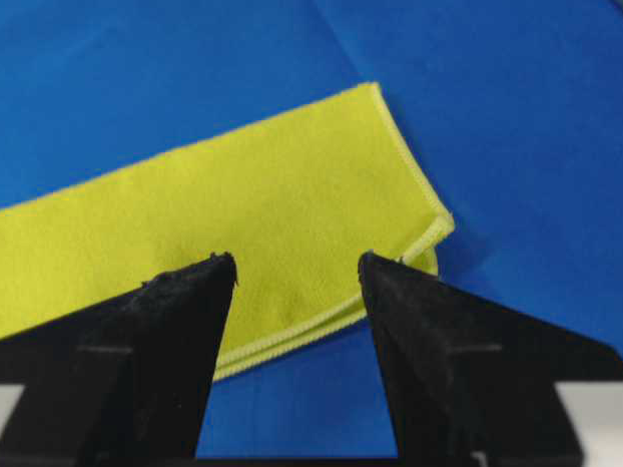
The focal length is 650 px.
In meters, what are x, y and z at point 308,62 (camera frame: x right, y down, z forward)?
(-0.002, -0.116, 0.445)

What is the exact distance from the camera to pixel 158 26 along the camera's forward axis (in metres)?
0.484

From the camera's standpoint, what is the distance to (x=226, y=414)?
32.0cm

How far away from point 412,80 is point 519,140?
0.268ft

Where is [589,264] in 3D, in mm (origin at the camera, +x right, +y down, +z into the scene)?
(144, 16, 338)

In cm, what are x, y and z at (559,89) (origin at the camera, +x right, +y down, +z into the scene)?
(15.3, -8.9, 40.4)

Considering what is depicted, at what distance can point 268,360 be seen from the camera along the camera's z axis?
1.094 ft

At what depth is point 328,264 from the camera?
35.4 centimetres

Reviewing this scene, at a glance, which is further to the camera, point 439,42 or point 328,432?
point 439,42

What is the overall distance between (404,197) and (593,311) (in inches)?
4.52

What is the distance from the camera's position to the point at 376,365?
1.067 feet

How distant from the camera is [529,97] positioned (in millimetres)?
404

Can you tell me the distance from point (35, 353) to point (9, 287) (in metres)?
0.301

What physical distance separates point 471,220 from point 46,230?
0.782ft

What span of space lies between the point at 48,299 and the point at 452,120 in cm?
25.6

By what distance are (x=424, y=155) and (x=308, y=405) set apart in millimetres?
165

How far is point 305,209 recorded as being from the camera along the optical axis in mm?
374

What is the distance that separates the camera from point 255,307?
34.5 cm

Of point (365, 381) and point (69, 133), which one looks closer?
point (365, 381)

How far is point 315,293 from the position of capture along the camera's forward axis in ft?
1.134

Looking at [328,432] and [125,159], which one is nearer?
[328,432]
